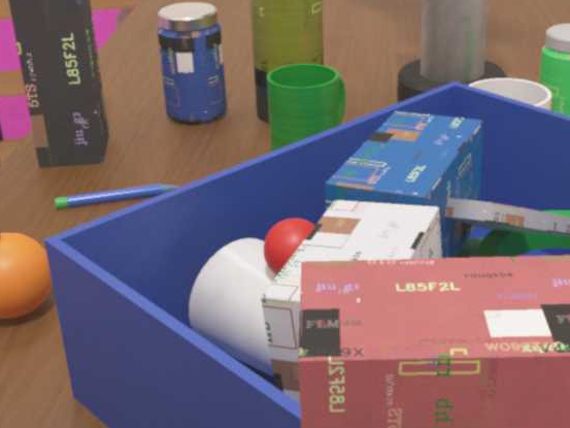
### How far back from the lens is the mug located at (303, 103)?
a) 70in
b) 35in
b)

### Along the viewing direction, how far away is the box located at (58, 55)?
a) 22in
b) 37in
b)

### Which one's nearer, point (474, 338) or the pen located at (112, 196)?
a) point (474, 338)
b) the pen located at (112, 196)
a)

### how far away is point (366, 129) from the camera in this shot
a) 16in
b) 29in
b)

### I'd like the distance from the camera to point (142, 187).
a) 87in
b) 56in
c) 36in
c)

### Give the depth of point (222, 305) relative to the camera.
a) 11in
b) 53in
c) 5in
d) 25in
d)

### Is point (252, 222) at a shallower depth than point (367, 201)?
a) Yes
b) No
b)

